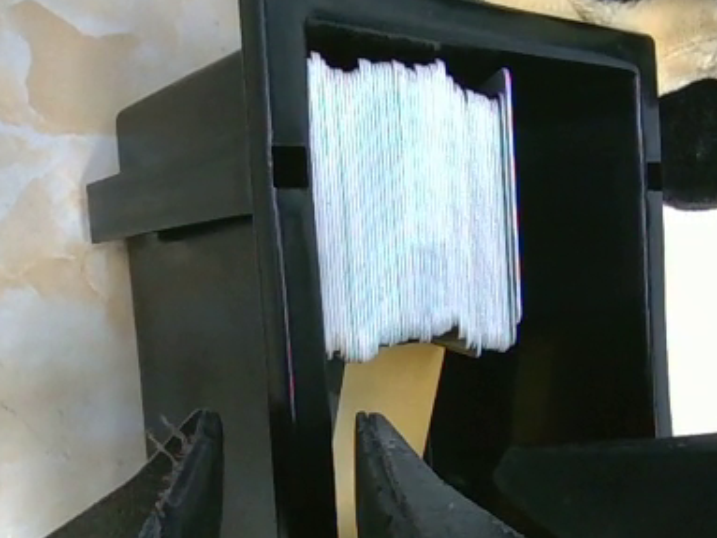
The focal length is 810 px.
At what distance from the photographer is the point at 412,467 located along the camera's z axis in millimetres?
114

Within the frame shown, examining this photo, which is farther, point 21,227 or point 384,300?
point 21,227

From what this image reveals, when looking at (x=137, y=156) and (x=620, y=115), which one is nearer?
(x=137, y=156)

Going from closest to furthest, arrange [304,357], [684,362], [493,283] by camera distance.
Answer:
[304,357]
[493,283]
[684,362]

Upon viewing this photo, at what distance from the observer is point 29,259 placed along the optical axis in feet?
0.591

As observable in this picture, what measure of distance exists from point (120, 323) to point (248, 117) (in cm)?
8.2

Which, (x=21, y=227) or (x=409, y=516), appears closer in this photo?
(x=409, y=516)

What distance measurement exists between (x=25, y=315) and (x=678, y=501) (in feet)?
0.493

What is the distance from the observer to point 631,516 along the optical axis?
184mm

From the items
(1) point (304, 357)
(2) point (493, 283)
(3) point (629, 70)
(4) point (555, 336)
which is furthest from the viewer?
(4) point (555, 336)

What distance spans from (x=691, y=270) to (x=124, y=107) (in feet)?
0.925

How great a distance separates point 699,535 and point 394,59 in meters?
0.118

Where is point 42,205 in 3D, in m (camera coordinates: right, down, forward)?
(-0.074, -0.015, 0.183)

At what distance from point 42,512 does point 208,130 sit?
9.8 centimetres

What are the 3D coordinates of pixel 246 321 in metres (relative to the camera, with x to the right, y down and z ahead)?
(-0.021, 0.010, 0.146)

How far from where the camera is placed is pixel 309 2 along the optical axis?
0.456 ft

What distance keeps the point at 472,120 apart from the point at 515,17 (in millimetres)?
26

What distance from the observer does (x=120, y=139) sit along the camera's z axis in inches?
7.09

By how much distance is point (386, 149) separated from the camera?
0.153 metres

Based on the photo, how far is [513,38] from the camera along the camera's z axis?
0.575 feet

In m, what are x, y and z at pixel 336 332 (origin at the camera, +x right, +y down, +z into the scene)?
(-0.004, 0.011, 0.143)

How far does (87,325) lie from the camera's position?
0.188m

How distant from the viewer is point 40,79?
0.185 m
